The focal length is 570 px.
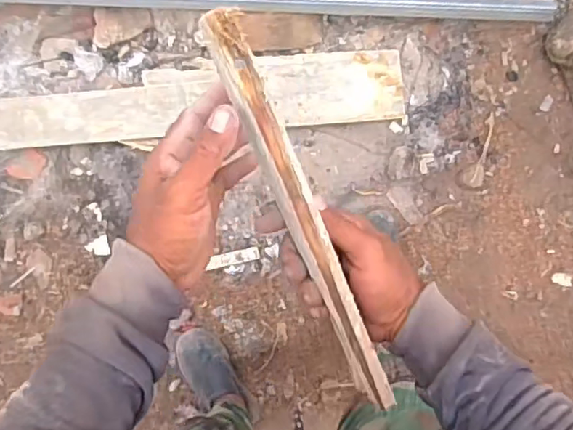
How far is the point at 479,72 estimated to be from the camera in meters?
1.37

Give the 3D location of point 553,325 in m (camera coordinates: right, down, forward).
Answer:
(0.677, 0.279, 1.431)

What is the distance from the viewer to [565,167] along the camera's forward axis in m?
1.40

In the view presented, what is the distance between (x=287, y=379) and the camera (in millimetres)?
1376

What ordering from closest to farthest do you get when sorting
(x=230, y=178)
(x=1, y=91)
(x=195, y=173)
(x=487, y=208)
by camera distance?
1. (x=195, y=173)
2. (x=230, y=178)
3. (x=1, y=91)
4. (x=487, y=208)

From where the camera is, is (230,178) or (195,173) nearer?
(195,173)

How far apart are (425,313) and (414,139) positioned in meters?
0.94

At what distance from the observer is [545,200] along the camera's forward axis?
1.41 meters

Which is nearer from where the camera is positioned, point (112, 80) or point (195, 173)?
point (195, 173)

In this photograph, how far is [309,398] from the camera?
1372 mm

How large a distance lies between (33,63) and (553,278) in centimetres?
134.1

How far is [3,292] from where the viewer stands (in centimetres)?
128.1

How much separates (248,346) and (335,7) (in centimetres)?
79.3

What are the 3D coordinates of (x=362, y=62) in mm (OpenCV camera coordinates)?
(172, -347, 1289)

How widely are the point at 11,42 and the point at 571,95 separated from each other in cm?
133.5

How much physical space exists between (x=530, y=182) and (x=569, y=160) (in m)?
0.11

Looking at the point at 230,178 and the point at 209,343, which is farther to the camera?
the point at 209,343

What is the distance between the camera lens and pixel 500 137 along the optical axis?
1382 millimetres

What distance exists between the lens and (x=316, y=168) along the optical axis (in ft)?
4.36

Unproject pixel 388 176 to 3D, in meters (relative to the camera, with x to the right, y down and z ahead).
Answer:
(0.240, -0.092, 1.334)

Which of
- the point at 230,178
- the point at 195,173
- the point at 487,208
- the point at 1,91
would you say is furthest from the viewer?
the point at 487,208

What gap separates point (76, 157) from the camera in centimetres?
127.4

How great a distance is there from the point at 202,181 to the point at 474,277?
112.3 centimetres
